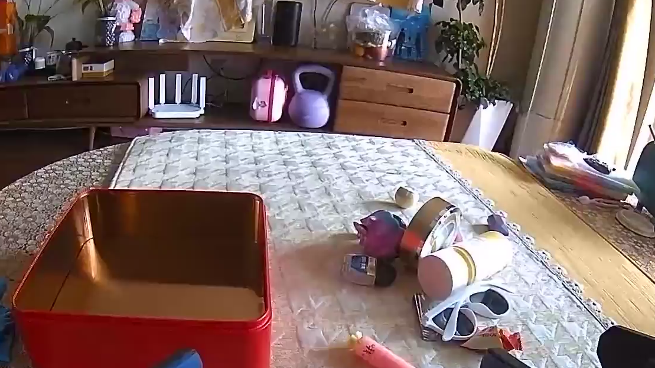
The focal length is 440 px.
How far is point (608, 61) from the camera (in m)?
1.546
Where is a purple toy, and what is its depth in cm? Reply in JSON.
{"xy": [381, 230], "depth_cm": 43.6}
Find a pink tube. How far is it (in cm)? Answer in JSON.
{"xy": [364, 347], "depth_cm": 32.8}
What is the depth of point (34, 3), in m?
1.574
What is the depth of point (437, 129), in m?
1.883
